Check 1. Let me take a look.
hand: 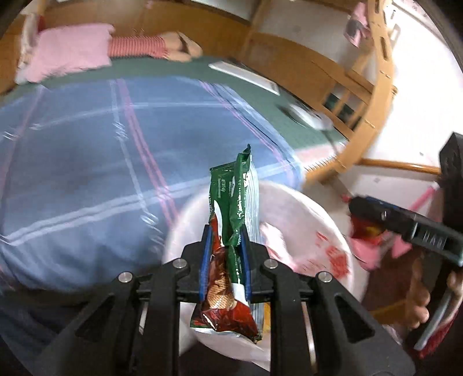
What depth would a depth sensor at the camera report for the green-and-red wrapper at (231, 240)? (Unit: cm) 9.8 centimetres
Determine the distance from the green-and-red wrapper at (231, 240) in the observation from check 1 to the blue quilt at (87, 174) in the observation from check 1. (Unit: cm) 27.4 centimetres
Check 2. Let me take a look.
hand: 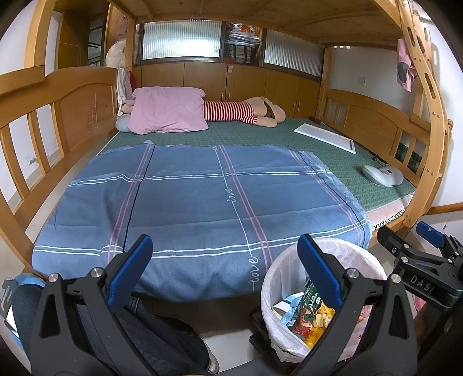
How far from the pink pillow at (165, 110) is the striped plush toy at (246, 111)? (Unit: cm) 58.8 centimetres
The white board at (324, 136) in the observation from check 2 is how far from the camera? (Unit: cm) 117.5 centimetres
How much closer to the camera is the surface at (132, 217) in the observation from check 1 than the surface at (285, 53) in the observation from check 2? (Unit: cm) 108.8 centimetres
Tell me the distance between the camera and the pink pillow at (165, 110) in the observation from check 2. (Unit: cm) 97.8 centimetres
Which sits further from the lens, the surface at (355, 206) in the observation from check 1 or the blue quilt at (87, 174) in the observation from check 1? The blue quilt at (87, 174) in the observation from check 1
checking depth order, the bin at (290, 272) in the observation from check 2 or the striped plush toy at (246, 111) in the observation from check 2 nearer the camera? The bin
